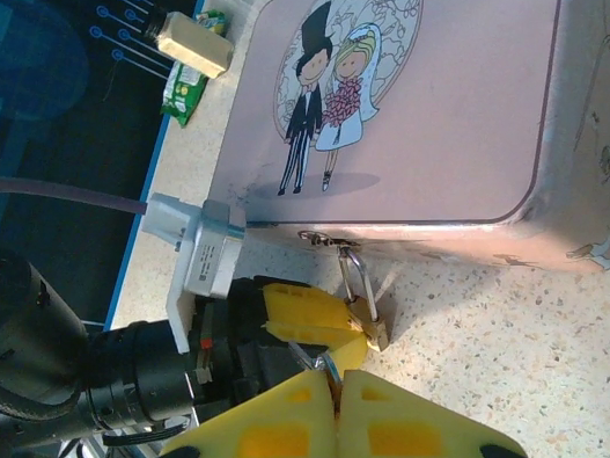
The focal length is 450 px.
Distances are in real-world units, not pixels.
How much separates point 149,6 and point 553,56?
0.80m

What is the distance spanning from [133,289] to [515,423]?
57.0cm

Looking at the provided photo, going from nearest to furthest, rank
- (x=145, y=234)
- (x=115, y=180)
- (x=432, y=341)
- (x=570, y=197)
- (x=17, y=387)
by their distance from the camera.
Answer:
(x=570, y=197)
(x=17, y=387)
(x=432, y=341)
(x=145, y=234)
(x=115, y=180)

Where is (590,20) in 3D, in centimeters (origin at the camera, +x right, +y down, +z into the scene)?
(10.3, -7.5, 15.5)

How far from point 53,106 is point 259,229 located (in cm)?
59.7

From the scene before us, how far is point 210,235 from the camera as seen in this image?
0.746ft

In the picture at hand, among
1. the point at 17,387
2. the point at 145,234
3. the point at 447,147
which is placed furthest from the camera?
the point at 145,234

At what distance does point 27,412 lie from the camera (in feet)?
0.75

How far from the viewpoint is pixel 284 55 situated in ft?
0.96

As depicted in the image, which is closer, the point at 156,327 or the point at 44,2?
the point at 156,327

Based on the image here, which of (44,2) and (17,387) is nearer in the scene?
(17,387)

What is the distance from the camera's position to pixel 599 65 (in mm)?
161

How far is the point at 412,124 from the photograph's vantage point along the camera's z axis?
0.19m

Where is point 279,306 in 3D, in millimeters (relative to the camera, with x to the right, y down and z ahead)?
(-15, 47, 274)

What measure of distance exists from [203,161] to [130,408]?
14.92 inches

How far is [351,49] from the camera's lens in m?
0.24

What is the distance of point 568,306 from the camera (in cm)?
19.9

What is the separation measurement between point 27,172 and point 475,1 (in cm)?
69.7

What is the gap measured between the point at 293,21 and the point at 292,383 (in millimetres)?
266

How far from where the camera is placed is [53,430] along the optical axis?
0.25 metres

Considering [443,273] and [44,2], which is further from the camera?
[44,2]

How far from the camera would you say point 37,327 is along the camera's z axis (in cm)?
21.1

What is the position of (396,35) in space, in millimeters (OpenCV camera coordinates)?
(43, -91, 210)
